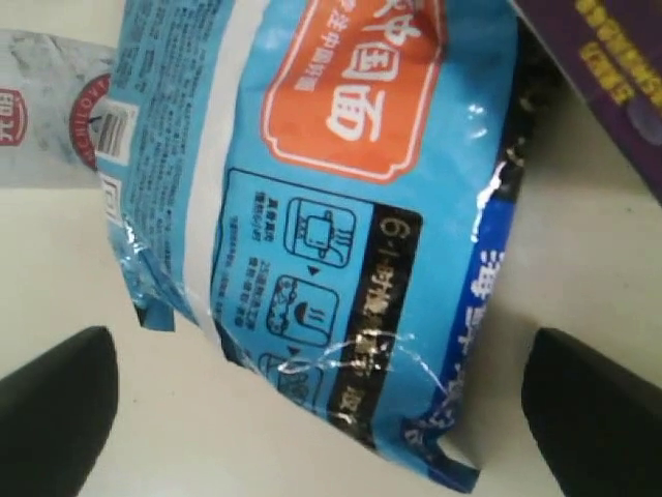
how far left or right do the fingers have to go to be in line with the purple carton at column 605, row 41 Roughly 4.5 cm right.
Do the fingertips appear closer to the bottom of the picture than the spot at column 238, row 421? No.
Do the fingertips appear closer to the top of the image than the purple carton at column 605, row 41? No.
